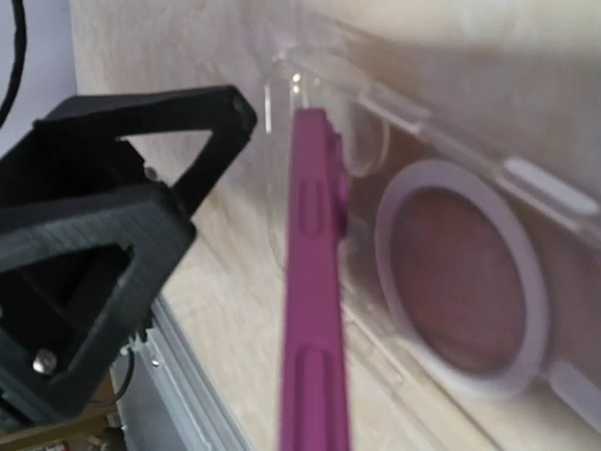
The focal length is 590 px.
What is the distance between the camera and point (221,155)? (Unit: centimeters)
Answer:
19.2 centimeters.
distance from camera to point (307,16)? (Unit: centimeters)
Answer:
16.8 centimeters.
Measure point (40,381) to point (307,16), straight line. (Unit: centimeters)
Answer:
12.9 centimeters.
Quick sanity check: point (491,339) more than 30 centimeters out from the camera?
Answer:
No.
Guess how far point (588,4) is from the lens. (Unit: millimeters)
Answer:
89 millimeters.
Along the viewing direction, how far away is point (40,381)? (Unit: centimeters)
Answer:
15.7 centimeters.
